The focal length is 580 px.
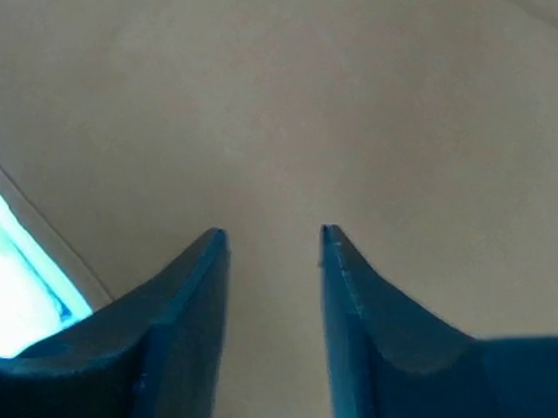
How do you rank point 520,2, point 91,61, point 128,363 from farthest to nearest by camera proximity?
point 91,61 > point 520,2 > point 128,363

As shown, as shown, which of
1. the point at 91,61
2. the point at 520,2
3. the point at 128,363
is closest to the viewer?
the point at 128,363

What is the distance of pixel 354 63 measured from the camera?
0.746ft

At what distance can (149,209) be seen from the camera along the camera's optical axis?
25.7 centimetres

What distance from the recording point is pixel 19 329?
28.0 cm

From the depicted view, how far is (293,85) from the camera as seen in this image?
234 millimetres

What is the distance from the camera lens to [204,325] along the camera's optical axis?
4.63 inches

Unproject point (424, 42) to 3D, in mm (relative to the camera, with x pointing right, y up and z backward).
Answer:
(57, 65, -220)

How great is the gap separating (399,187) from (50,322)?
17.3cm

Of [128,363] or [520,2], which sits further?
[520,2]

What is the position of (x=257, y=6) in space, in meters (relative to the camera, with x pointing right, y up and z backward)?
(-0.009, 0.084, -0.232)

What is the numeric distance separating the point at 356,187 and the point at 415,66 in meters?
0.054

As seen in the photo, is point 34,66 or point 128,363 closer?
point 128,363

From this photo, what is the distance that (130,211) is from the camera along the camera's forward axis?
0.259 m

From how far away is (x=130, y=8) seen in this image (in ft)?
0.802

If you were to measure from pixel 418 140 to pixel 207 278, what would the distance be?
13.6 cm

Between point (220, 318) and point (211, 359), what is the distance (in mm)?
14

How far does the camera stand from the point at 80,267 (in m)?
0.268

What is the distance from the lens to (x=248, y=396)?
0.260 meters

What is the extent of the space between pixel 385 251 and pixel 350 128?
0.171ft

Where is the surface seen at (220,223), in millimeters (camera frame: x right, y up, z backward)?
(-25, -6, -251)

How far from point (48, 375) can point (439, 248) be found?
202mm

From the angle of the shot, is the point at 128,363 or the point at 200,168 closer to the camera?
the point at 128,363
